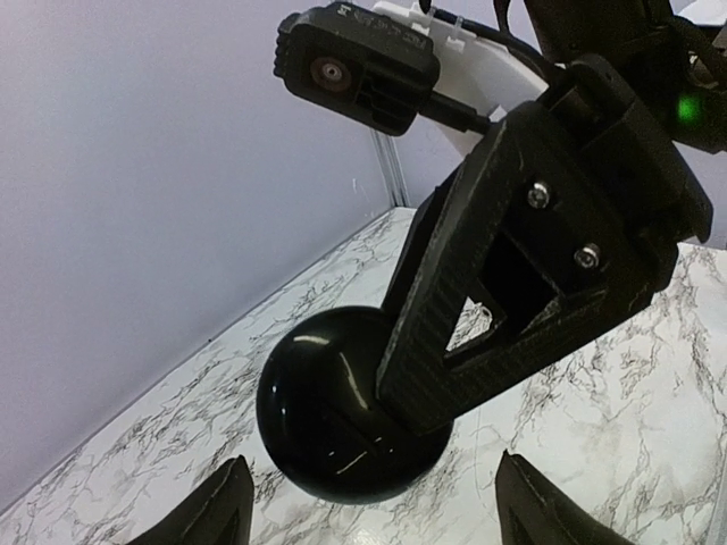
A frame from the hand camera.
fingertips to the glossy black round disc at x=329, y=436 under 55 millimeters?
Yes
